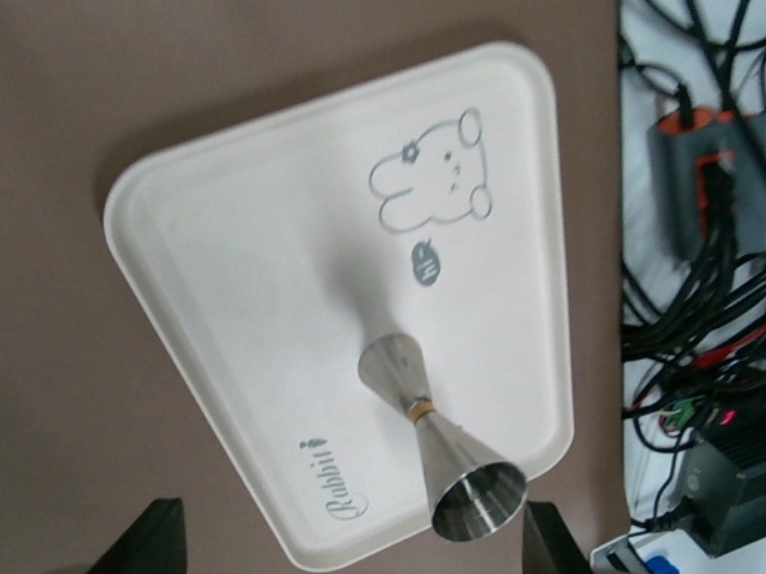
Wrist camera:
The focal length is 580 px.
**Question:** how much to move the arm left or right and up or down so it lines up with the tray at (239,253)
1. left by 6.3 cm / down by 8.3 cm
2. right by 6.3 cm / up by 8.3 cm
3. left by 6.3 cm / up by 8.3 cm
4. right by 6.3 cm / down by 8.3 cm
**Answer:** 3

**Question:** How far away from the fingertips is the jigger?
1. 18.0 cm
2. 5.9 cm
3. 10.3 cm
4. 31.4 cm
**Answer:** 3

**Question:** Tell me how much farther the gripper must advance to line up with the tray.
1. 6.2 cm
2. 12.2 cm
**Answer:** 2

